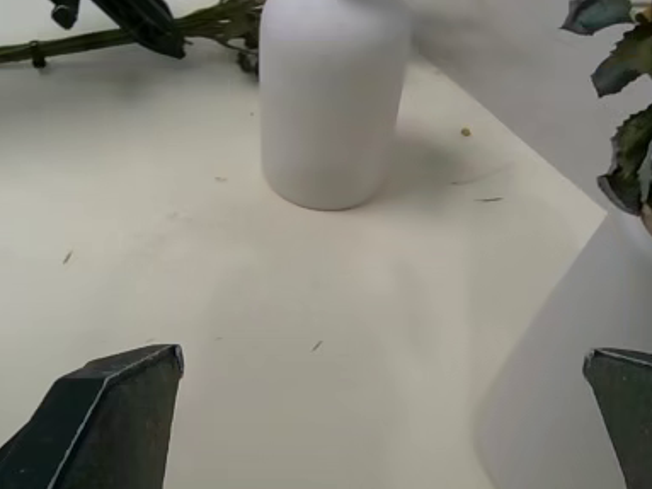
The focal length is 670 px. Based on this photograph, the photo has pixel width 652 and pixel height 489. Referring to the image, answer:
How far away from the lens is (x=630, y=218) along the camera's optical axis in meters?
0.21

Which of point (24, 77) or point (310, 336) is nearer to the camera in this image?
point (310, 336)

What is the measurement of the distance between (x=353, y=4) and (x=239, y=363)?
183 millimetres

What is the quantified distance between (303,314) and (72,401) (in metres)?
0.28

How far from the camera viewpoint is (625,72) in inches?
6.83

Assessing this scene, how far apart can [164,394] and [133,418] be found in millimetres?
15

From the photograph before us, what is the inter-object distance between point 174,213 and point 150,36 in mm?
150

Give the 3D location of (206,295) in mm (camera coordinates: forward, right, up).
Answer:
(355, -63, -27)

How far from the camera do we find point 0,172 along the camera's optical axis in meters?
0.40

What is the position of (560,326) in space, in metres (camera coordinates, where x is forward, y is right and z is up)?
(0.249, 0.088, -0.031)

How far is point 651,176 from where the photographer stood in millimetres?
199

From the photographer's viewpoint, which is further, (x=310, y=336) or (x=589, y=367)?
(x=310, y=336)

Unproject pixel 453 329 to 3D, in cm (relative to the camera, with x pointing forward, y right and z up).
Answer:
(35.7, 6.8, -4.6)

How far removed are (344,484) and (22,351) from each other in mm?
165

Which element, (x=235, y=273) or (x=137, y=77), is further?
(x=137, y=77)

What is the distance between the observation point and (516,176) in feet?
1.51

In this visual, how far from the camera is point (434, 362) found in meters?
0.34

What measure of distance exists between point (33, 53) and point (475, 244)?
1.075ft

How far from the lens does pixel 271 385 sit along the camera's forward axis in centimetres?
31.9

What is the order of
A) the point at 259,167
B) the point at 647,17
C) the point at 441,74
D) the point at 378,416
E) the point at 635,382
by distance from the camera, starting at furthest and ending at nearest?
the point at 441,74 → the point at 259,167 → the point at 378,416 → the point at 647,17 → the point at 635,382

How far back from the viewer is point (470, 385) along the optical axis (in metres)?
0.33

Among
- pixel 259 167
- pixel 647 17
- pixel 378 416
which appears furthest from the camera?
pixel 259 167

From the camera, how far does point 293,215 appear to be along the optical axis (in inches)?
16.00
